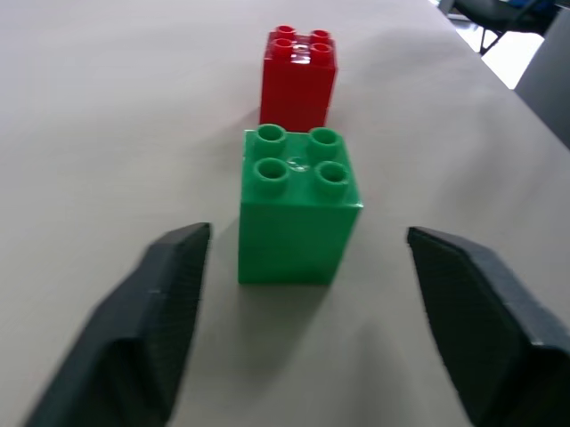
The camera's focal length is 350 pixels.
Operator: What's the as-the-crow-flies distance from the red cube near <298, 77> to the spot at pixel <216, 134> in millimeters? Number only.
Robot: 46
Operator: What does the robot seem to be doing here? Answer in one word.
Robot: Grasping
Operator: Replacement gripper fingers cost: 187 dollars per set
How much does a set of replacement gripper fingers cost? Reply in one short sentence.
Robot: A set of replacement gripper fingers costs 187 dollars.
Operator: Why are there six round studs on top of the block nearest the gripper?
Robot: The block nearest the gripper actually has four studs on top, not six.
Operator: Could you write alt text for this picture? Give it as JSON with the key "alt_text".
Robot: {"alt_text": "Two toy building blocks on a pale tabletop, seen between the dark fingers of a gripper"}
Operator: Say which is more distant from the camera: the red cube near <298, 77> or the spot at pixel <255, 370>.
Robot: red cube near <298, 77>
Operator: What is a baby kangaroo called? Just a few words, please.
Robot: A joey
